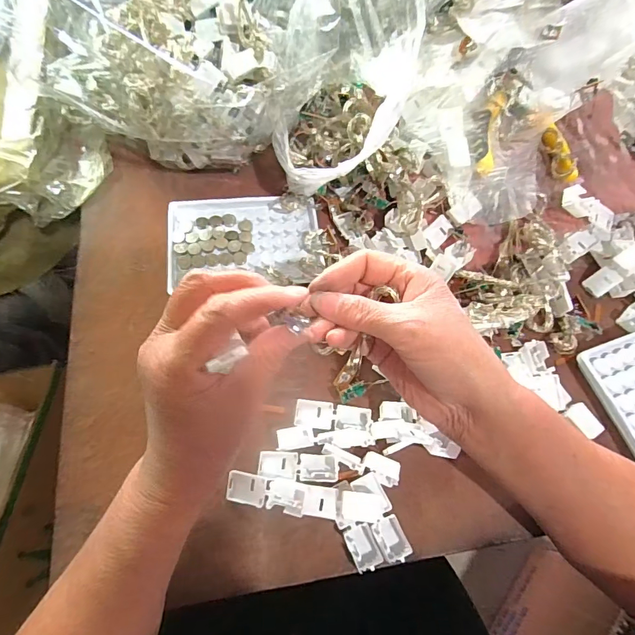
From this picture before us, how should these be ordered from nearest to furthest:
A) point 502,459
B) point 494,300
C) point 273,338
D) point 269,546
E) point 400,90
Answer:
point 273,338 → point 502,459 → point 269,546 → point 400,90 → point 494,300

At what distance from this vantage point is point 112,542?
22.0 centimetres

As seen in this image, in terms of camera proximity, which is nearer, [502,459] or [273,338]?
[273,338]

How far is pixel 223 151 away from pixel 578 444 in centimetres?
33.9

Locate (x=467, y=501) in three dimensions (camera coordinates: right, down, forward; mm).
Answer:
(108, 132, 302)

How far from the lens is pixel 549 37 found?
345 mm

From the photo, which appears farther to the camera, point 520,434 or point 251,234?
point 251,234

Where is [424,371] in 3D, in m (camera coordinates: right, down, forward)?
(0.058, 0.029, 0.227)

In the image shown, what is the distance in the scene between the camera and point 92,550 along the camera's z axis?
8.90 inches

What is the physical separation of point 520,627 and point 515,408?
85.8cm

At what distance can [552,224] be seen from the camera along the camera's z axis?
363mm

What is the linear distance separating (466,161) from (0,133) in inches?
15.67

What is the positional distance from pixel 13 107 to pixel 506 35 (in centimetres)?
43.1

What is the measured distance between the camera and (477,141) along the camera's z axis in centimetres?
35.7

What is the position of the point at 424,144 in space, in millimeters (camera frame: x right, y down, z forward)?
(94, -152, 369)

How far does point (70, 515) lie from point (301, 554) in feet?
0.512

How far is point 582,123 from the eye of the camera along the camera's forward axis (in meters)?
0.398

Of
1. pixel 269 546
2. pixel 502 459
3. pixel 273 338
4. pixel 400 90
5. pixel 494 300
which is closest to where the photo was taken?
pixel 273 338

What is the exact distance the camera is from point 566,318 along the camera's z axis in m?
0.358

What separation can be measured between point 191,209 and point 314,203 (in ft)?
0.367

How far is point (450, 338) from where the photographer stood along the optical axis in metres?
0.224

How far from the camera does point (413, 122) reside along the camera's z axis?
37.9cm

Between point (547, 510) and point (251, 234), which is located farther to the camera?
point (251, 234)
